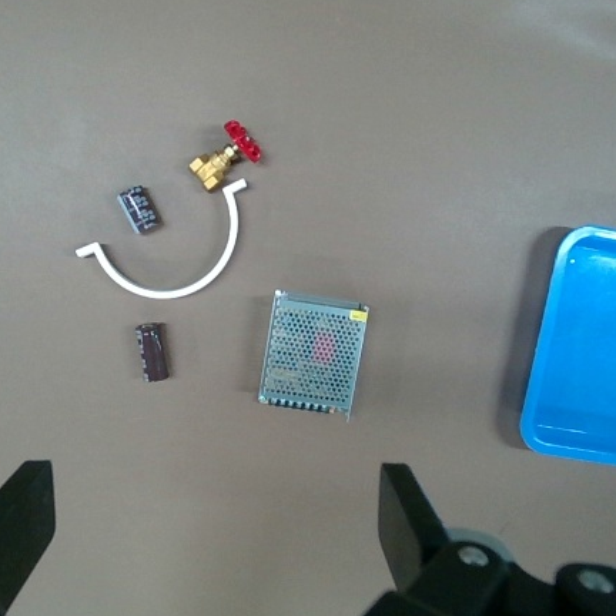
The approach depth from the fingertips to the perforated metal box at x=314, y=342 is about 17.0 inches.
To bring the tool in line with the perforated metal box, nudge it right.
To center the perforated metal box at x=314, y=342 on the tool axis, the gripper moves 3.1 inches right and 1.6 inches down.
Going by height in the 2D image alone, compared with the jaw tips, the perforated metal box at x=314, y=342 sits higher.
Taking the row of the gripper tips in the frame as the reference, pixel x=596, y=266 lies above it.
